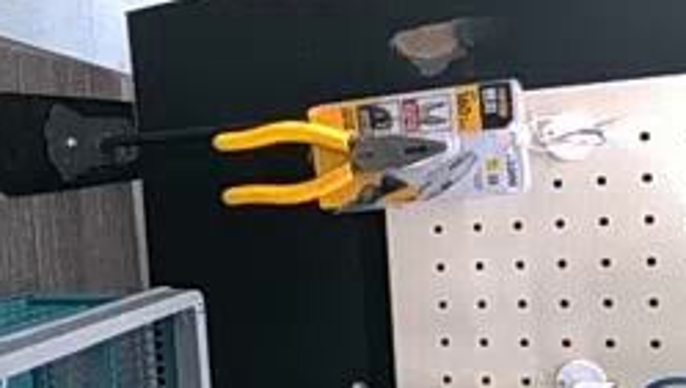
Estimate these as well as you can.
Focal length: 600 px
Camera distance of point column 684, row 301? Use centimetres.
41.9
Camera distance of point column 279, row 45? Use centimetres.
55.2
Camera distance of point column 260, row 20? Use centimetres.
55.6
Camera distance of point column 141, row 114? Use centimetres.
59.1
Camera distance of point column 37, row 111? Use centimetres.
46.6
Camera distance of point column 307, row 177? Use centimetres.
54.0
